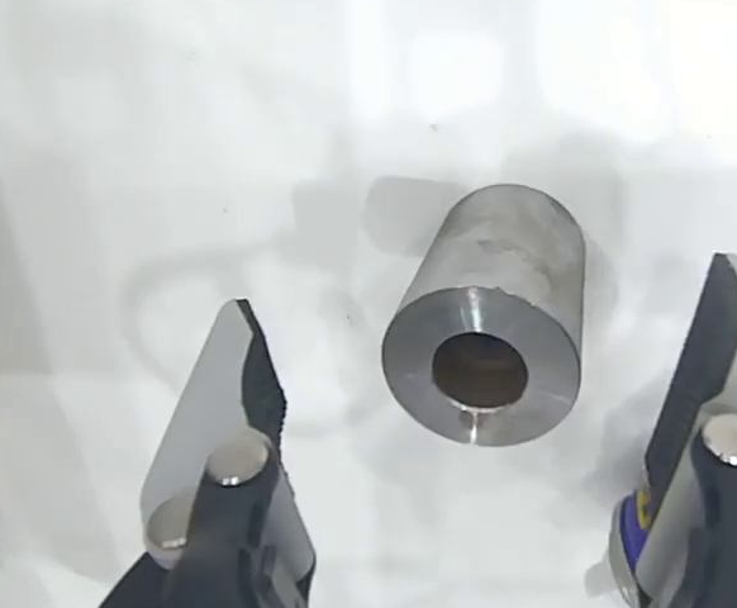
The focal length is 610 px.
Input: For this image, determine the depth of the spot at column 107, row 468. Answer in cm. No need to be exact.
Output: The spot at column 107, row 468 appears at a camera distance of 26 cm.
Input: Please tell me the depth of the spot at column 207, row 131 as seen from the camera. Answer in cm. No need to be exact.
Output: In this image, the depth of the spot at column 207, row 131 is roughly 16 cm.
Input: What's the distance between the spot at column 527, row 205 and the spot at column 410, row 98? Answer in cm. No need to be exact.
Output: The direct distance between the spot at column 527, row 205 and the spot at column 410, row 98 works out to 4 cm.
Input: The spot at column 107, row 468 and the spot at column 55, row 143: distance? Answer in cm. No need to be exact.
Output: Straight-line distance, the spot at column 107, row 468 to the spot at column 55, row 143: 13 cm.
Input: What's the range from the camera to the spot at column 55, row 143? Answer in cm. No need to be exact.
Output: The spot at column 55, row 143 has a depth from the camera of 18 cm.
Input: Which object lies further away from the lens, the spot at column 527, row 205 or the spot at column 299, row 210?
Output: Of the spot at column 527, row 205 and the spot at column 299, row 210, the one sitting further away is the spot at column 299, row 210.
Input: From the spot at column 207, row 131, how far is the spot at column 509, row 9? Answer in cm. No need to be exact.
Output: The distance of the spot at column 207, row 131 from the spot at column 509, row 9 is about 8 cm.
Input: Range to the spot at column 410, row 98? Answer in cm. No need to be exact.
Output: The camera sees the spot at column 410, row 98 at a depth of 14 cm.
